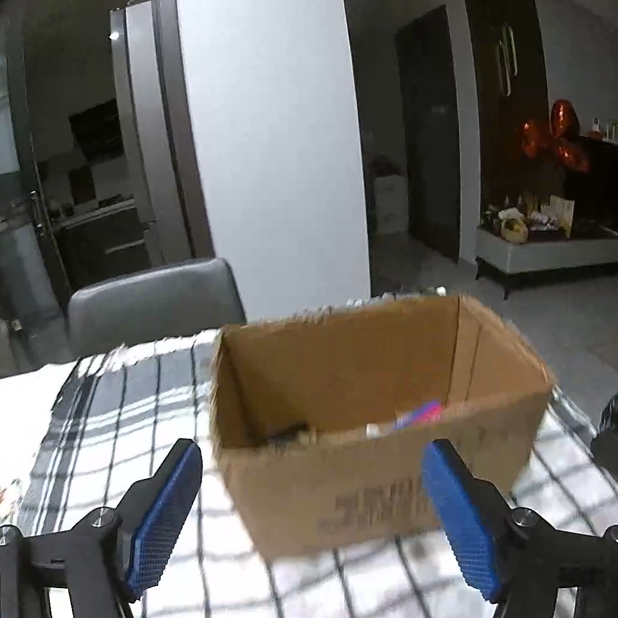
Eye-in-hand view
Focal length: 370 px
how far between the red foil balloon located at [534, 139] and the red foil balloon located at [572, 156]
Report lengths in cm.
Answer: The distance from the red foil balloon located at [534, 139] to the red foil balloon located at [572, 156] is 28.3cm.
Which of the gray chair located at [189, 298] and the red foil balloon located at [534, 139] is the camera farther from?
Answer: Comparing the red foil balloon located at [534, 139] and the gray chair located at [189, 298], the more distant object is the red foil balloon.
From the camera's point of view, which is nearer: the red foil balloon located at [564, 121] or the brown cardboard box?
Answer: When the red foil balloon located at [564, 121] and the brown cardboard box are compared by distance to the camera, the closer is the brown cardboard box.
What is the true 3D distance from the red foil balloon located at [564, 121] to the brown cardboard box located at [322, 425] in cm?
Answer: From the red foil balloon located at [564, 121] to the brown cardboard box located at [322, 425] it is 281.1cm.
